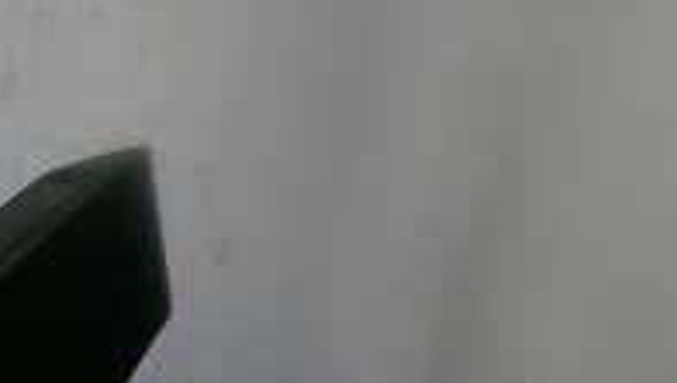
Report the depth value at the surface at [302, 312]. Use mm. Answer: It's about 254 mm away.
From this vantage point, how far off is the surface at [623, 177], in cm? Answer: The camera is 22.2 cm from the surface at [623, 177].
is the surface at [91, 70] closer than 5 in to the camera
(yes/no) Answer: No.
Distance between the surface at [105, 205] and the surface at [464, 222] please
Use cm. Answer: Estimated: 16.4 cm.
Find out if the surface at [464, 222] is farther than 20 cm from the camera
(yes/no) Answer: Yes.
